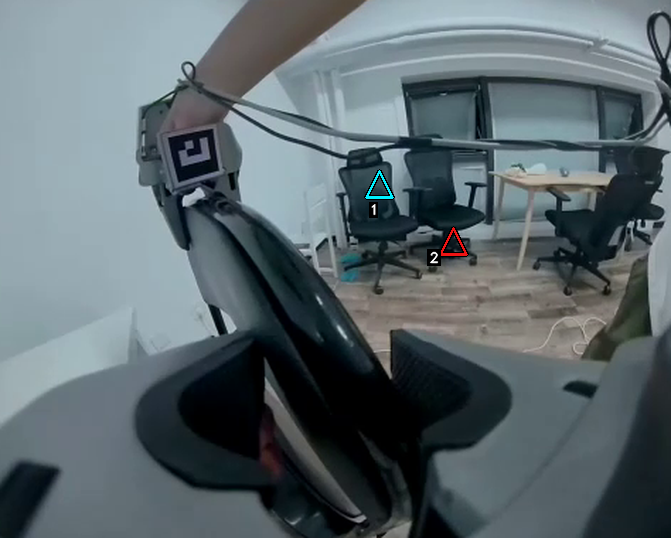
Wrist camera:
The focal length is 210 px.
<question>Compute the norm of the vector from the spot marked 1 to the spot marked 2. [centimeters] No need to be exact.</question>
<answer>Approx. 91 cm.</answer>
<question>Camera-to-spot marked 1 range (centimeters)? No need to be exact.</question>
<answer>Approx. 192 cm.</answer>
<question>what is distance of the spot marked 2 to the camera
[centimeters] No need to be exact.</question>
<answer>Approx. 192 cm.</answer>
